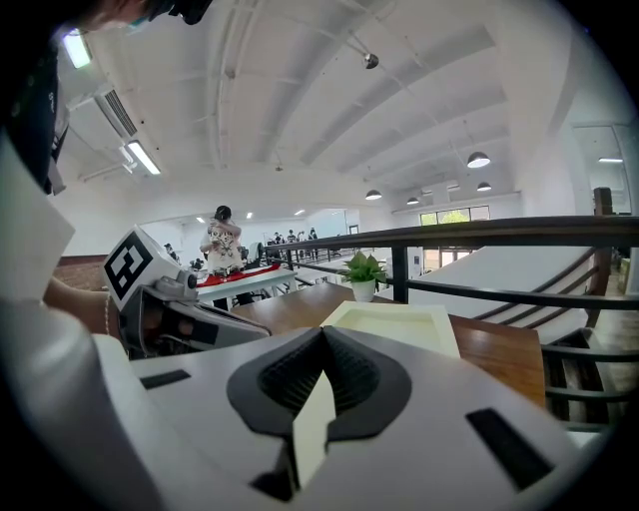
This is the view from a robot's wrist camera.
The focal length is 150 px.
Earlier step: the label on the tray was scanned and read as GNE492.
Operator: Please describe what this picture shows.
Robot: A wide-angle view from a gripper shows a wooden table with a pale tray and a potted plant beside a dark railing, with people in a large white room beyond.
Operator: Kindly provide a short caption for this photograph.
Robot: Gripper's view of a tabletop beside a railing
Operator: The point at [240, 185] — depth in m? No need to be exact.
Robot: roughly 3.7 metres
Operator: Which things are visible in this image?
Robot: A gripper, a pale tray, a potted plant, a wooden table, a dark railing, a device with a black-and-white marker, hanging lamps and several people are visible.
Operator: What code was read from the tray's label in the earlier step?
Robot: GNE492
